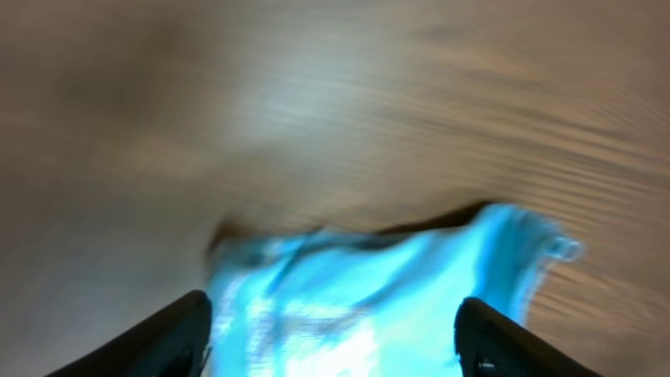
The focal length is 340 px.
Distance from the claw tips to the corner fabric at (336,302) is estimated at 146 millimetres.
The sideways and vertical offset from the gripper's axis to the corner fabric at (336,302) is 1 millimetre to the right and 100 millimetres down.
